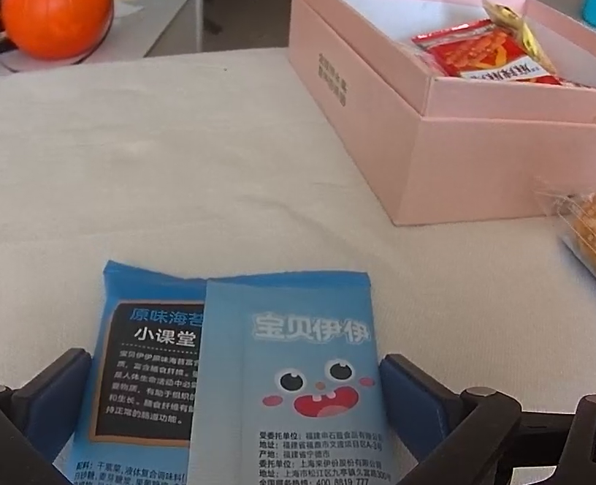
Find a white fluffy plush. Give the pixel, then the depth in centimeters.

Not found

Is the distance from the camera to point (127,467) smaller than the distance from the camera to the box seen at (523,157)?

Yes

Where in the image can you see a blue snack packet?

(268,333)

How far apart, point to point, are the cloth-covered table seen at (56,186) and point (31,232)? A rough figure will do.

3cm

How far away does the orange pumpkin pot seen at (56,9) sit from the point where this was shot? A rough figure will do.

58cm

